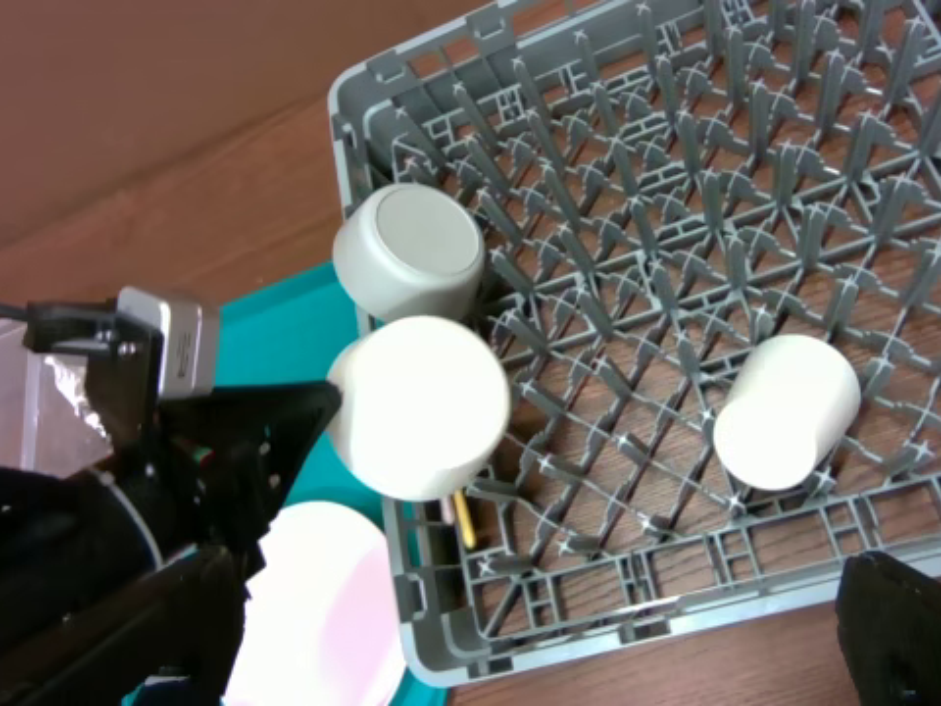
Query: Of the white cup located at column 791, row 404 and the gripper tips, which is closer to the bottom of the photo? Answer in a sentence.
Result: The gripper tips are nearer the bottom of the photo than the white cup located at column 791, row 404.
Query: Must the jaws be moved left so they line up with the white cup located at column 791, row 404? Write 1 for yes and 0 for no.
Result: 0
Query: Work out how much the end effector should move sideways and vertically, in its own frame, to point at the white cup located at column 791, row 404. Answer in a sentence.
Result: The sideways and vertical offset from the gripper's axis to the white cup located at column 791, row 404 is 5.3 inches right and 3.9 inches down.
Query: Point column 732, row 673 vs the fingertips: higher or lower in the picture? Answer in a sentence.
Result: Point column 732, row 673 is lower in the picture.
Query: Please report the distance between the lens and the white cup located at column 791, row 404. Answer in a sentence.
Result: Seen from the camera, the white cup located at column 791, row 404 lies at a depth of 13.5 inches.
